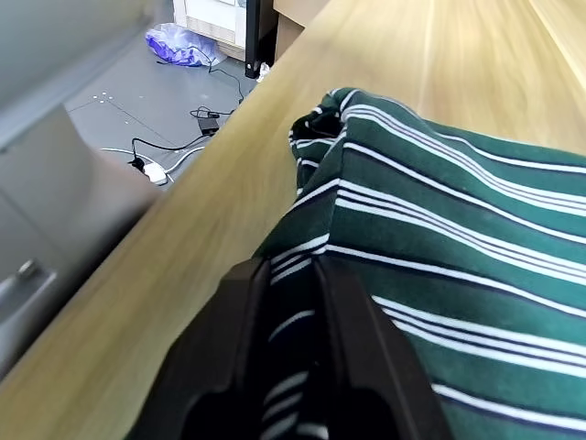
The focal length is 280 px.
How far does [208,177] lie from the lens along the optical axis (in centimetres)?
12.2

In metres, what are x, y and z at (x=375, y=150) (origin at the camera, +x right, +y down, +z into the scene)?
(0.034, -0.035, 0.114)

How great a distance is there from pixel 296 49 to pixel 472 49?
158 millimetres

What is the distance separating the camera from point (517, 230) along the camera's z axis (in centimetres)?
12.5

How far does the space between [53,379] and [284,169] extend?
0.356ft

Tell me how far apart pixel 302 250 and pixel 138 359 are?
0.059 meters

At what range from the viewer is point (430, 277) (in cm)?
9.8

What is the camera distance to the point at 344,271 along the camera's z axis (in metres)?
0.086

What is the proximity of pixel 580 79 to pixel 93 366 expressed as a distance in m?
0.392

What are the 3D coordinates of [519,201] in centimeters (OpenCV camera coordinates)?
(11.0, -1.7, 13.5)

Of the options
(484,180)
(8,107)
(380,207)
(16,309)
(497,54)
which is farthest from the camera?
(497,54)

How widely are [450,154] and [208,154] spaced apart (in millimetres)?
114

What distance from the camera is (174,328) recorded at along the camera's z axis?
0.086 m

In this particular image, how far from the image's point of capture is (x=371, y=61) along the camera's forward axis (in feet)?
0.664

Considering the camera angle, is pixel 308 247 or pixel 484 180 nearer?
pixel 308 247

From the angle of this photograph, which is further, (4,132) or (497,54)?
(497,54)

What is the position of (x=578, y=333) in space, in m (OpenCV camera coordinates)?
(0.104, 0.035, 0.099)

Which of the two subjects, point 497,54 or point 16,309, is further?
point 497,54

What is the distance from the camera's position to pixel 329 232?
9.7cm

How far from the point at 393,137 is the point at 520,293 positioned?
7.8 cm

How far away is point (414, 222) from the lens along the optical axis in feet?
0.346

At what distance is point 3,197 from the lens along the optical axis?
0.062 metres

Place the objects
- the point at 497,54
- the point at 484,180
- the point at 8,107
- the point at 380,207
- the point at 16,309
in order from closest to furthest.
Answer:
the point at 8,107 < the point at 16,309 < the point at 380,207 < the point at 484,180 < the point at 497,54
